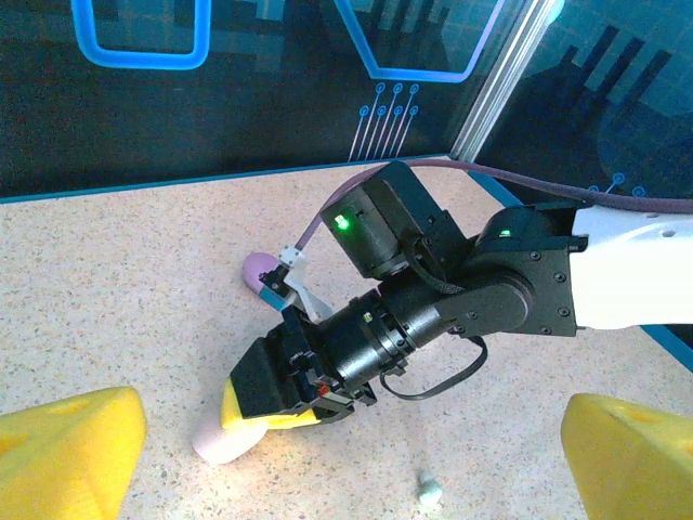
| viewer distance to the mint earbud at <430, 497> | 35 cm |
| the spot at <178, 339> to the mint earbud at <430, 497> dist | 27 cm |
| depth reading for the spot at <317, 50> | 56 cm |
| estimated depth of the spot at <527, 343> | 53 cm |
